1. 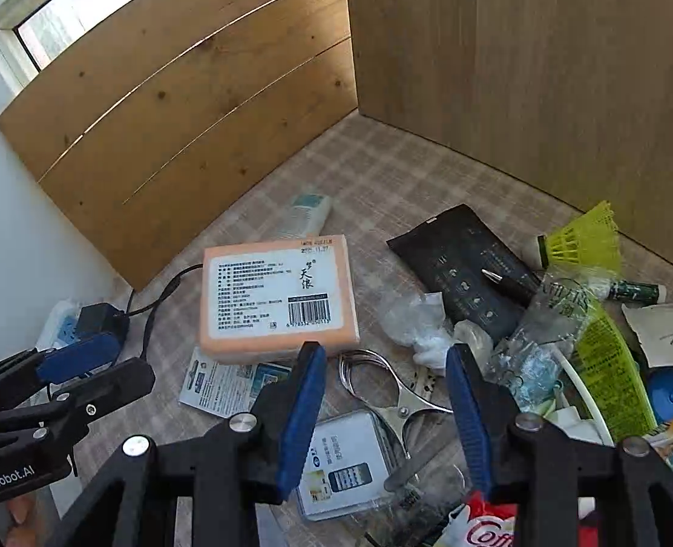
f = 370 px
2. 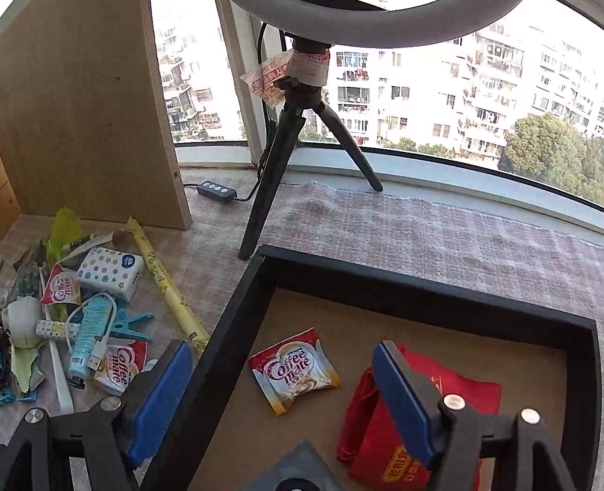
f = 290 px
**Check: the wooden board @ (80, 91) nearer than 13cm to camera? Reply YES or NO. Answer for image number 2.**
NO

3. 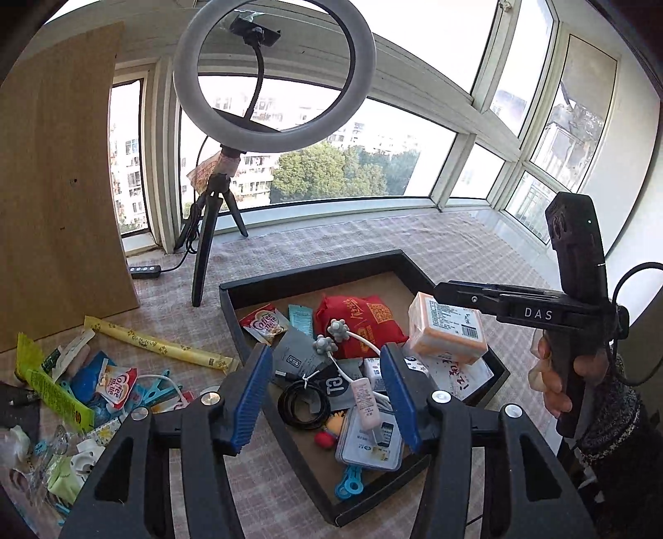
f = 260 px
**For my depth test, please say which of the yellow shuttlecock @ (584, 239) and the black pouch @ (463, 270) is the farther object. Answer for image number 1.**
the black pouch

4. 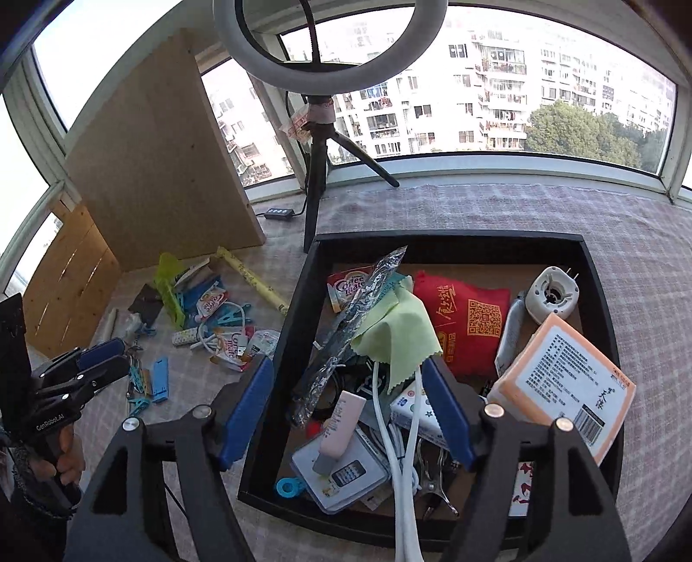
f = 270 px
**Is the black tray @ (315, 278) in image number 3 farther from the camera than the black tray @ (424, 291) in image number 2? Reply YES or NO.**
YES

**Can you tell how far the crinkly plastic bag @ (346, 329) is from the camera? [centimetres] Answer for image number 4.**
26.5cm

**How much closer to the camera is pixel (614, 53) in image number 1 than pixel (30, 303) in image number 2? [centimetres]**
7.3cm

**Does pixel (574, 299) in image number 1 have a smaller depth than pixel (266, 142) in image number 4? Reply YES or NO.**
YES

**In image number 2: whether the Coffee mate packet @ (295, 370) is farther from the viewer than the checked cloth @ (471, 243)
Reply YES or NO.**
NO

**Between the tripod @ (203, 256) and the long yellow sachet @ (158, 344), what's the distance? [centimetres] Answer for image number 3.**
13.9cm

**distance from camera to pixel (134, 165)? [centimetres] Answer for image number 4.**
34.9cm

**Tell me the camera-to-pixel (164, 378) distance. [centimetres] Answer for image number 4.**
33.1cm

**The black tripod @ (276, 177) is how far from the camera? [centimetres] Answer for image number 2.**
26.9cm

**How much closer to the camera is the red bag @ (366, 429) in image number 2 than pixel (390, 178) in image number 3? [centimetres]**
54.2cm

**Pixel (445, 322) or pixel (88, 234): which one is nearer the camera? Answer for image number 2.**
pixel (445, 322)

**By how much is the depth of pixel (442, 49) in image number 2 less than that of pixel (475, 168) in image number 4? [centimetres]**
13.3cm

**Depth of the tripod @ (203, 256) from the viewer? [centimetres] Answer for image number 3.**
33.0cm

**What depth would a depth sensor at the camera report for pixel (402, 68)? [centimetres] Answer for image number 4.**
19.2cm

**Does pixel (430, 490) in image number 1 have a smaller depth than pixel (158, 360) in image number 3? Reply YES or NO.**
YES

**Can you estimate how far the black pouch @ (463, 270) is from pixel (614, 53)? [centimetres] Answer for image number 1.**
20.5cm

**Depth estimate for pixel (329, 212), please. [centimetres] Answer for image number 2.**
35.1cm

